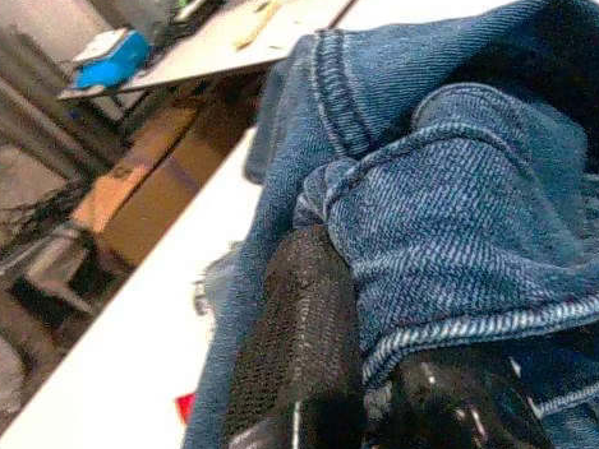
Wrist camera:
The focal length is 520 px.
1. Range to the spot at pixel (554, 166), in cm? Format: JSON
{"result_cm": 10.2}
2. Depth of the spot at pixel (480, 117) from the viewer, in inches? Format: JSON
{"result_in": 3.5}
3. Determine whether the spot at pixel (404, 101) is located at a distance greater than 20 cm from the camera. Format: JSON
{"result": false}
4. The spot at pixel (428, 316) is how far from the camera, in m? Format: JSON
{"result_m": 0.063}
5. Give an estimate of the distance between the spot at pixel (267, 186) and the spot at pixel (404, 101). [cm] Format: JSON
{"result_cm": 3.5}
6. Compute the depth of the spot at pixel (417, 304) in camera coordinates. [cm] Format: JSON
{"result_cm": 6.4}
